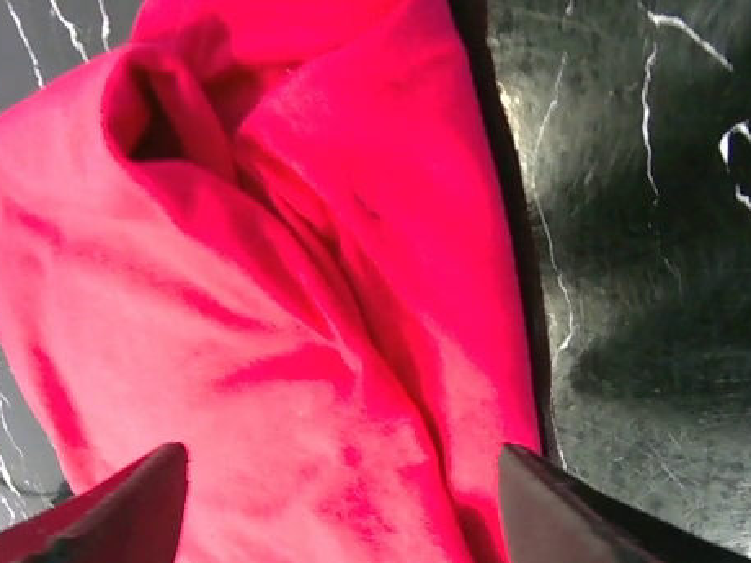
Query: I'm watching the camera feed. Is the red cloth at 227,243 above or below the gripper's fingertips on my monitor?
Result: above
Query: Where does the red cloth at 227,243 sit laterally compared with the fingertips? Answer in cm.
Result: 2.7 centimetres to the left
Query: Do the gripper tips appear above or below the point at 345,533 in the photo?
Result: above
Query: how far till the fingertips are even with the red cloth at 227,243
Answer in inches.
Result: 1.6 inches
